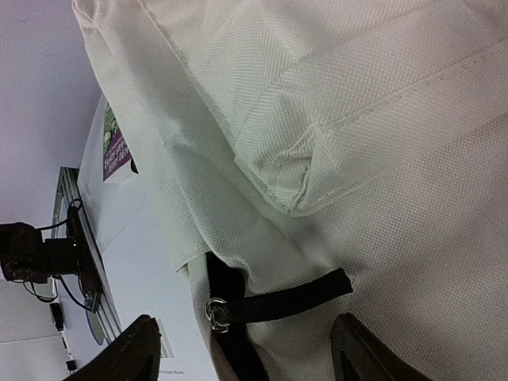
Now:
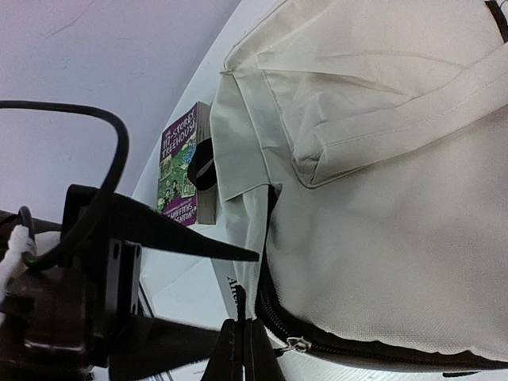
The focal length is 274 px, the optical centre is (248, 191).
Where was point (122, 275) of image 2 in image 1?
moved
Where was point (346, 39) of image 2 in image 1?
out of view
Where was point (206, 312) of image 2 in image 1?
[160, 285]
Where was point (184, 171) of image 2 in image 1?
hidden
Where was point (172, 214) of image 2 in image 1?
[118, 148]
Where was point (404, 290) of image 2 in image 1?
out of view
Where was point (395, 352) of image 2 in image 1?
out of view
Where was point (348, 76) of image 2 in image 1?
out of view
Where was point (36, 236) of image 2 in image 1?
moved
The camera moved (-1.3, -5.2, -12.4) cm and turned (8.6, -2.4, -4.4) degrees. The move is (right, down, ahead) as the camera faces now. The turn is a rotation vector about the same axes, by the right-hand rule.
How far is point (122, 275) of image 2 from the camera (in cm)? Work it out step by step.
Match in image 1: it moved, so can't triangulate
Estimated depth ≈ 15.1 cm
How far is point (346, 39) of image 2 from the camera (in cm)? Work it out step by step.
Match in image 1: out of view, so can't triangulate
Estimated depth ≈ 22.4 cm
